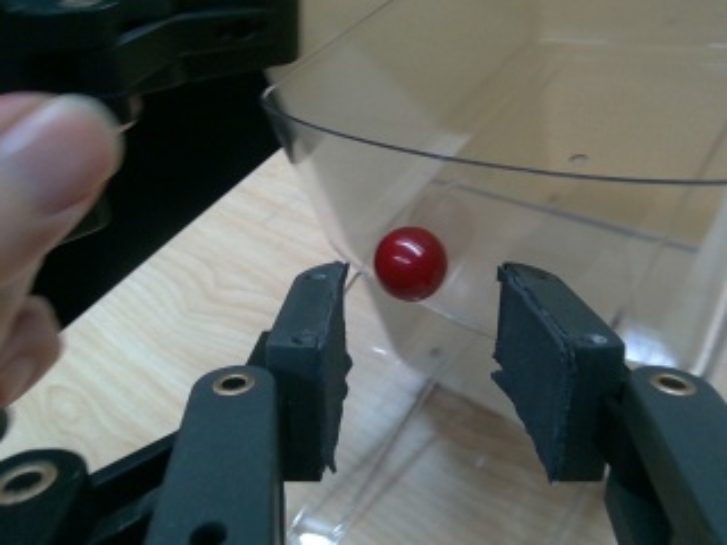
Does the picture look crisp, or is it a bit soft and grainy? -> A bit soft and grainy
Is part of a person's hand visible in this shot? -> Yes, at the left edge.
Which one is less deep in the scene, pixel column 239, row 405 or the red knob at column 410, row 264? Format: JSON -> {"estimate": "pixel column 239, row 405"}
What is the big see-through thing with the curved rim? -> It looks like a clear plastic bin or drawer.
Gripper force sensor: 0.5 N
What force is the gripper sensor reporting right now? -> 0.5 N
